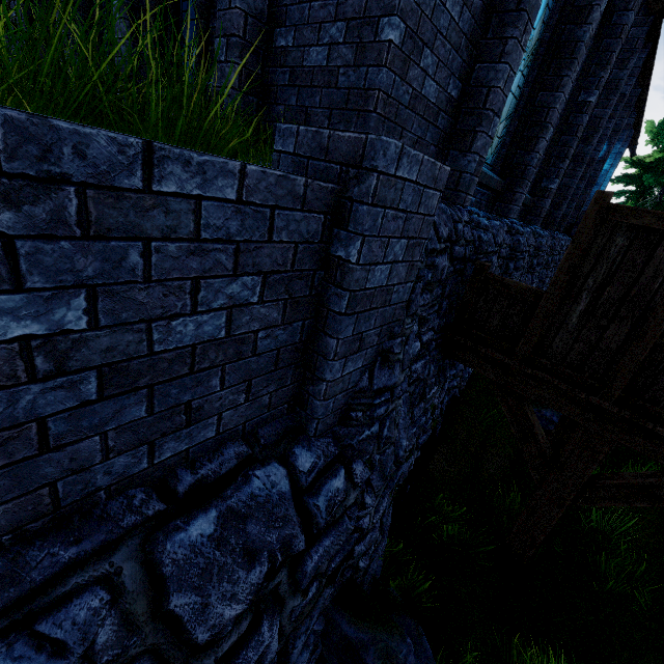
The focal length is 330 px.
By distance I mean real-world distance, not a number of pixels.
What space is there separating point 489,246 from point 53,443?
247 inches

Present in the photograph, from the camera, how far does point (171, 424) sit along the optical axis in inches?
75.3

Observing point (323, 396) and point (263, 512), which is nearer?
point (263, 512)

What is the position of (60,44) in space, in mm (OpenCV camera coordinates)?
(-1227, -1302, 1501)

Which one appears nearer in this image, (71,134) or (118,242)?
(71,134)

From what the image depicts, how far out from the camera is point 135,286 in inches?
56.7

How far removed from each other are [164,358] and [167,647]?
1524 mm

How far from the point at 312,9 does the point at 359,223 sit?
3.06 m

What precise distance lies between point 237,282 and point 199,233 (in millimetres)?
349

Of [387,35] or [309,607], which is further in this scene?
[387,35]

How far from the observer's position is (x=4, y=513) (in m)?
1.43

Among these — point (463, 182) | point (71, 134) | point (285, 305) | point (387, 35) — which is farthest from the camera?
point (463, 182)

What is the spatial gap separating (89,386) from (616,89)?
14.5 meters

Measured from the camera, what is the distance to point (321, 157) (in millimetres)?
2191

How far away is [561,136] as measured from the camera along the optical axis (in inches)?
330

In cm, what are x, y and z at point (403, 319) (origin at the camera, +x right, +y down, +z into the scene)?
(67, -12, 313)

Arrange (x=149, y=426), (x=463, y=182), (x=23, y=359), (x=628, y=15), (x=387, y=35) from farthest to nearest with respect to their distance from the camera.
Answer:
(x=628, y=15), (x=463, y=182), (x=387, y=35), (x=149, y=426), (x=23, y=359)

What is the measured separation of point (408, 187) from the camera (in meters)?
2.25

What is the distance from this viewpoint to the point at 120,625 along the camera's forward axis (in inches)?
62.4

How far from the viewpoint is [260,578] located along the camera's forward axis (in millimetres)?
2150

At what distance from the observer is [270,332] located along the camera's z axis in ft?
7.25

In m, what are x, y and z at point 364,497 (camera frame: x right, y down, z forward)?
(0.32, 1.62, 3.24)

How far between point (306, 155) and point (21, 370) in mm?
1964
